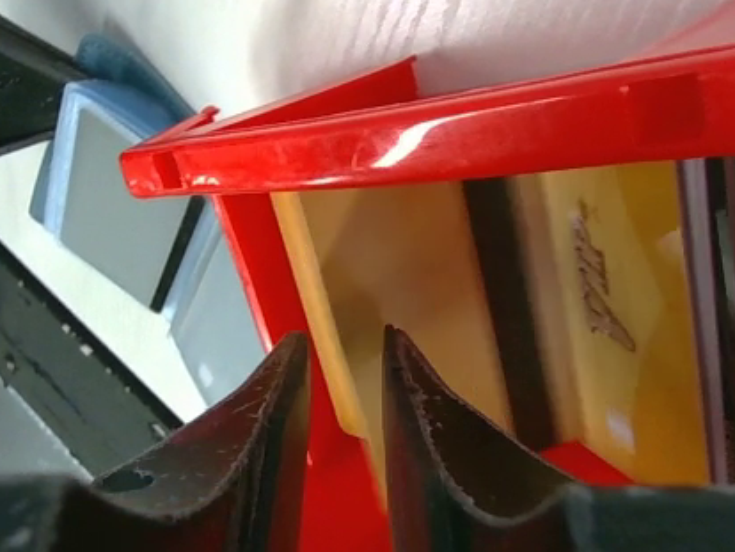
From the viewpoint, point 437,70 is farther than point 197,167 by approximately 47 mm.
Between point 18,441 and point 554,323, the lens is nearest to point 554,323.
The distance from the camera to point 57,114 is 248 mm.
